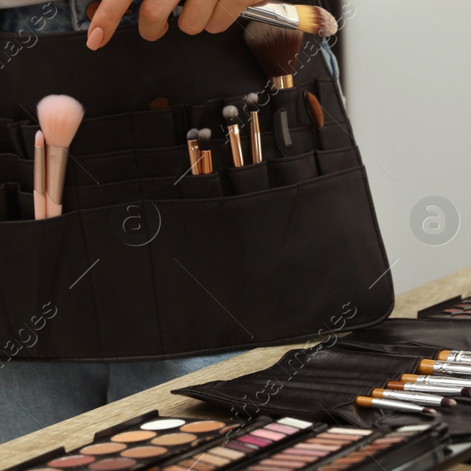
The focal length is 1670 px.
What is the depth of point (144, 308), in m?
1.139
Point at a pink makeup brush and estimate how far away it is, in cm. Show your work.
Position in the image: (58, 143)
Edge pixels: (52, 217), (61, 93)
Apparent span = sqrt((61 - 52)^2 + (217 - 93)^2) = 124 px
True span: about 8.3 cm
Depth = focal length * true span / apparent span = 1670 * 8.3 / 124 = 111.8 cm
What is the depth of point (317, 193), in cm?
117.0
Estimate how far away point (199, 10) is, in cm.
104.9
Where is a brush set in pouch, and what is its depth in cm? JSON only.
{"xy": [125, 199], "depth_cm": 114.9}
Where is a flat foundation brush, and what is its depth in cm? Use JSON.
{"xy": [252, 11], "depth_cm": 109.1}
